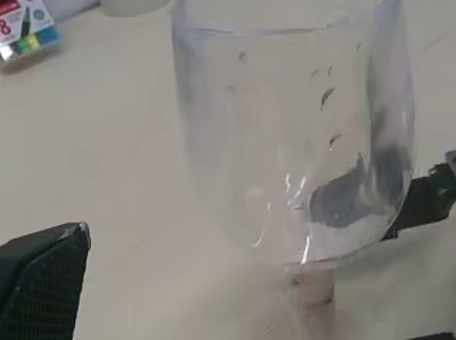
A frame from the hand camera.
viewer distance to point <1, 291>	7.0 cm
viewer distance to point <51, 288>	8.3 cm
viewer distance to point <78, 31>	63.6 cm
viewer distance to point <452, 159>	26.6 cm
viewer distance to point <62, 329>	8.7 cm
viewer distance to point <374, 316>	26.7 cm
